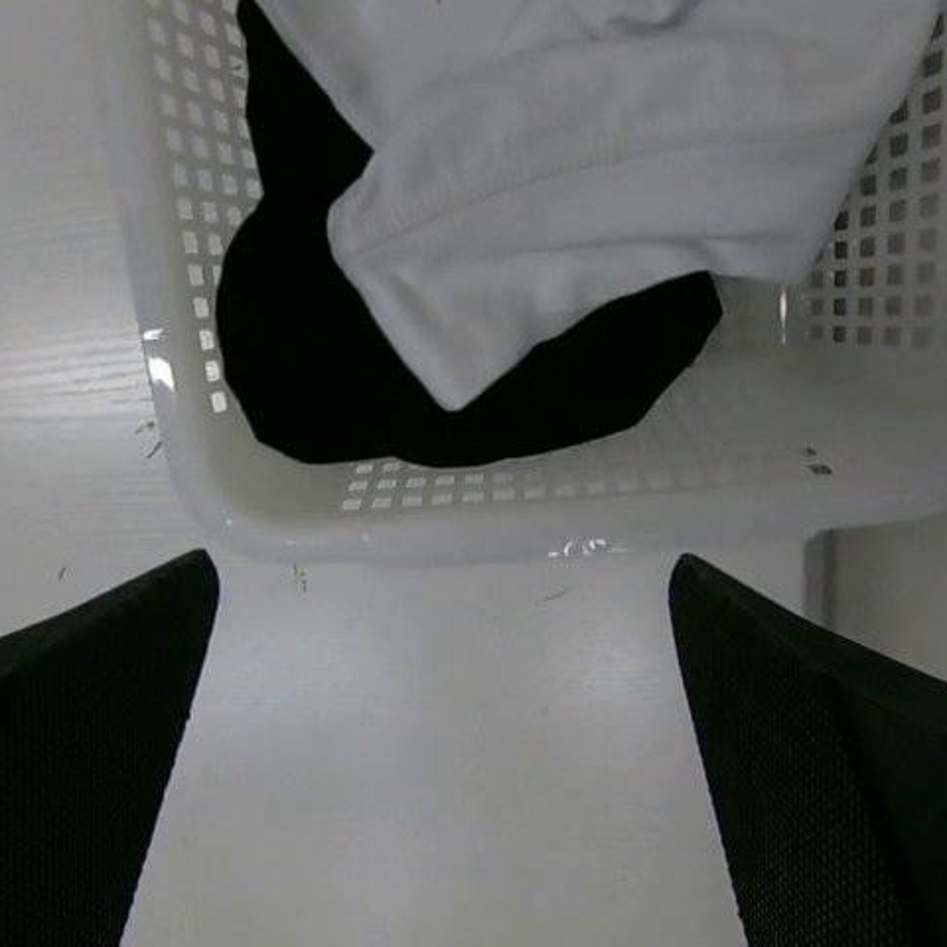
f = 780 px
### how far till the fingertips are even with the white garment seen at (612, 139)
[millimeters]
173 mm

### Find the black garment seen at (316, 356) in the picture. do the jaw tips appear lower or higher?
lower

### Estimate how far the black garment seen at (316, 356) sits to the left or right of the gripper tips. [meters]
0.050 m left

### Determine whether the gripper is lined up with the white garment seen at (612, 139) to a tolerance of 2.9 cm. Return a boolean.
false

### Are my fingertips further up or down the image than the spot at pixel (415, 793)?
up

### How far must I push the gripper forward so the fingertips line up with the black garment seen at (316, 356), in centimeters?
12.6 cm

